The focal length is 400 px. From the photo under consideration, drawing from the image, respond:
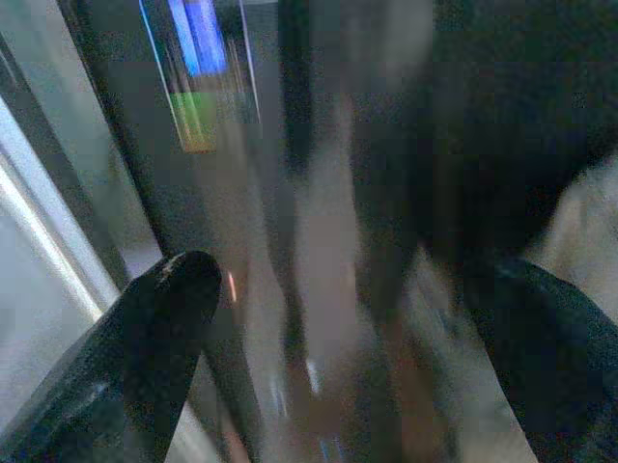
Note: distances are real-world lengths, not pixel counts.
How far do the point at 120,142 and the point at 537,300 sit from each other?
0.24 m

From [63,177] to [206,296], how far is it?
0.18 meters

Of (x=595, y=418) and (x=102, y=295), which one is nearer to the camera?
(x=595, y=418)

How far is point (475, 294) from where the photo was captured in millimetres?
96

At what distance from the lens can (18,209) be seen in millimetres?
196

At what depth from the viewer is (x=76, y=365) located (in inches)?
2.33

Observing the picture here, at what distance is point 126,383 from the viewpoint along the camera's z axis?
5.9 centimetres

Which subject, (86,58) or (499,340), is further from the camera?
(86,58)

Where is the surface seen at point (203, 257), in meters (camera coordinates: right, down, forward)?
(-0.026, 0.006, 0.095)

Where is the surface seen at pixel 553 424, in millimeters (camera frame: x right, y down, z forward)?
(44, 35, 70)

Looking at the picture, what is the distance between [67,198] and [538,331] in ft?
0.79

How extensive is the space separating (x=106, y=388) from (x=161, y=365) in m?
0.01

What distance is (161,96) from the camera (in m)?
0.23

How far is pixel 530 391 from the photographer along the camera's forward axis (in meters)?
0.08

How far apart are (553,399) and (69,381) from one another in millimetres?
81

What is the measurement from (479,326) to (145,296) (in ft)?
0.25

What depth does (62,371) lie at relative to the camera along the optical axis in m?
0.06

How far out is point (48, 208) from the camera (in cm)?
21.3

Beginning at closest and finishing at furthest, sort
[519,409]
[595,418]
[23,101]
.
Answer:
1. [595,418]
2. [519,409]
3. [23,101]

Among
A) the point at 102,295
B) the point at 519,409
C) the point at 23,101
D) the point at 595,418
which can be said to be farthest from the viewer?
the point at 102,295

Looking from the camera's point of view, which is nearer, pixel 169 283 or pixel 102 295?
pixel 169 283

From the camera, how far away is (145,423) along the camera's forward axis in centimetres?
6.5

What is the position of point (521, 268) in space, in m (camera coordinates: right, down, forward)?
(0.044, 0.008, 0.083)
